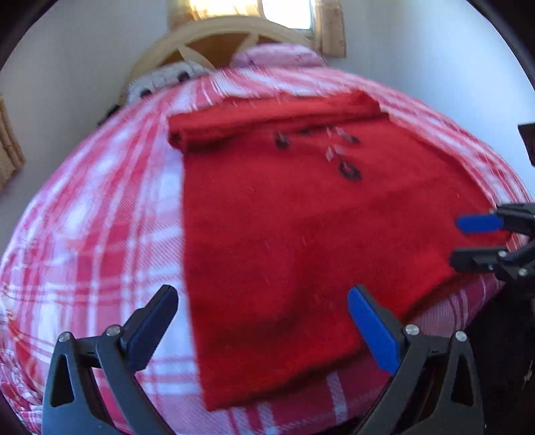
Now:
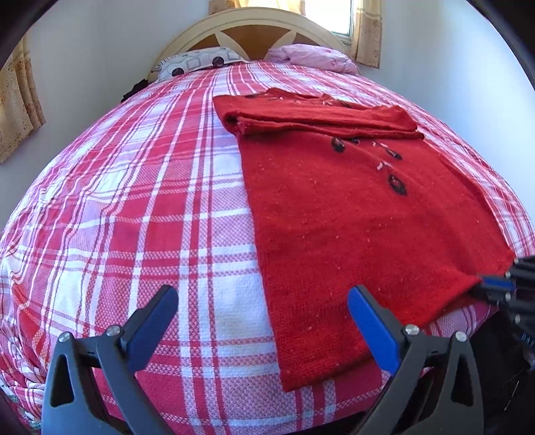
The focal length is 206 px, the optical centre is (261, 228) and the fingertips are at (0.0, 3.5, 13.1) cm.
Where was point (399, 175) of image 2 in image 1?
[353, 161]
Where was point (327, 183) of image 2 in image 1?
[267, 185]
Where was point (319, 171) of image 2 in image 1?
[260, 175]
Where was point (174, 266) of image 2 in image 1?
[120, 292]
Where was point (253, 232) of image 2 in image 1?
[184, 252]
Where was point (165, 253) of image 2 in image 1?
[113, 280]
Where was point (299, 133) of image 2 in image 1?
[243, 138]
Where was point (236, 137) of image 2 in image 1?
[182, 155]
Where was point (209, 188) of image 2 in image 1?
[152, 212]
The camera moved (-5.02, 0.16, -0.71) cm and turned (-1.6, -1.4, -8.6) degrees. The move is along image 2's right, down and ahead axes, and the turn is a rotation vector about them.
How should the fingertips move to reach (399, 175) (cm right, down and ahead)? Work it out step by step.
In image 1: (353, 161)
Lens distortion: too large to triangulate
Depth by eye ≈ 19.5 cm
Right of the camera ≈ 16.1 cm
Down from the camera ≈ -6.2 cm
From the fingertips = (right, down, depth) - fingertips = (16.1, -6.2, 19.5) - (0.0, 3.5, 13.1) = (16.1, -9.7, 6.4) cm
Between the fingers? no
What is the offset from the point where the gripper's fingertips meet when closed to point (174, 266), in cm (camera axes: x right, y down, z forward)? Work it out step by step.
In image 1: (120, 292)
Lens distortion: too large to triangulate
Depth by eye ≈ 13.7 cm
Right of the camera ≈ -6.3 cm
Down from the camera ≈ 2.8 cm
From the fingertips = (right, down, depth) - fingertips = (-6.3, 2.8, 13.7) - (0.0, 3.5, 13.1) = (-6.3, -0.7, 0.6) cm
Between the fingers? no
